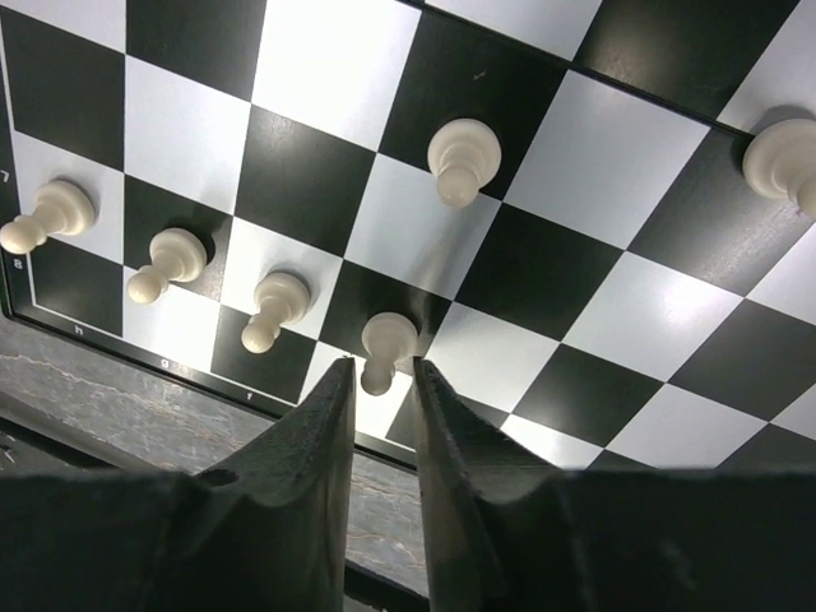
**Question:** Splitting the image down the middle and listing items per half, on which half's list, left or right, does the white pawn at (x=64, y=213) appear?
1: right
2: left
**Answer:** 2

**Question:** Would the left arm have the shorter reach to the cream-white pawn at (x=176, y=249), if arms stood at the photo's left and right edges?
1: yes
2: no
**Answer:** 1

